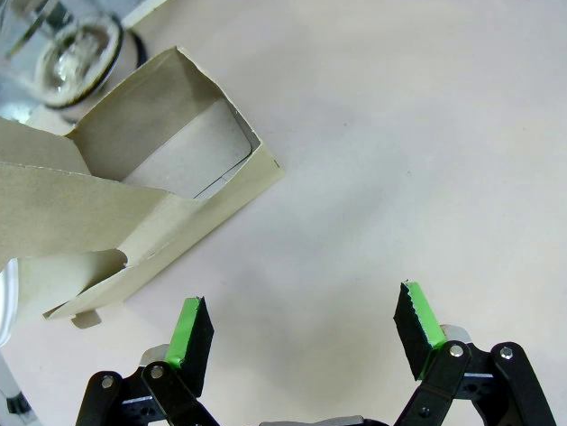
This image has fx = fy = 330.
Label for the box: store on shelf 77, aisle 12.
Which one's nearer, the point at x=169, y=150 or point x=480, y=183?
Answer:
Point x=480, y=183
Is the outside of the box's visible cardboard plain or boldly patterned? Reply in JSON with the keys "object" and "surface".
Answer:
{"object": "box", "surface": "plain"}
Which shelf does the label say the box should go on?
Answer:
The label says the box should go on shelf 77.
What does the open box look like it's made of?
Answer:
Thin cardboard
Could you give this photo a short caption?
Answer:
Open box near a robot gripper
Find the real distance, not the image one, between point x=480, y=183 and the point at x=169, y=150. Report lengths in centimetres.
Answer:
Approximately 24.9 cm
